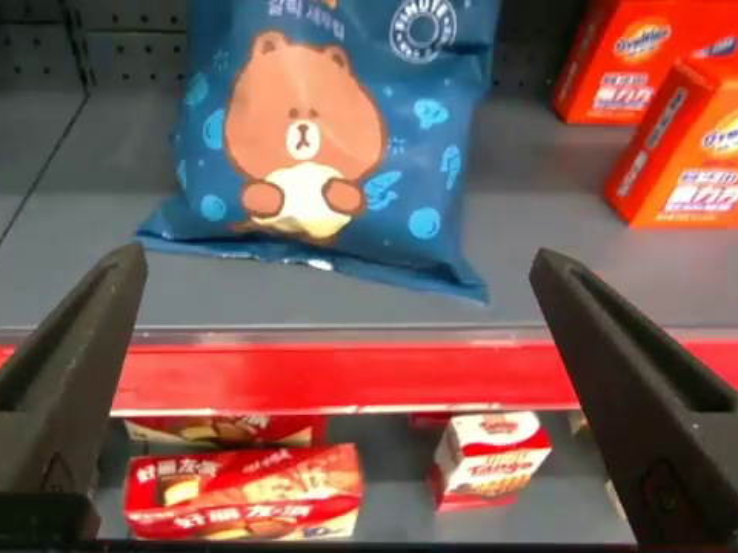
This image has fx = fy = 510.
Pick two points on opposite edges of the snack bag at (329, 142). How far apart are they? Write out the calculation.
Physical size ~ 14.6 cm
Edges: (174, 136), (465, 149)
Size in the image = sqrt((465 - 174)**2 + (149 - 136)**2) = 291 px
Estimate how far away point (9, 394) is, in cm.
7.8
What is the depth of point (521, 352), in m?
0.248
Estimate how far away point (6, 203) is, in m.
0.310
